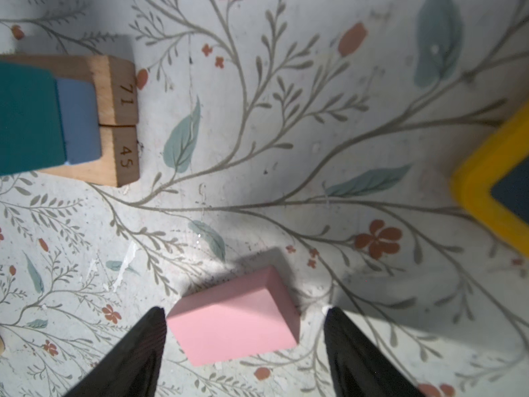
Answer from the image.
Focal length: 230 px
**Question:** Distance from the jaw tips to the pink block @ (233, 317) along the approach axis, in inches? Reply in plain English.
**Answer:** Along where the gripper points, the separation between its tips and the pink block @ (233, 317) is 0.2 in.

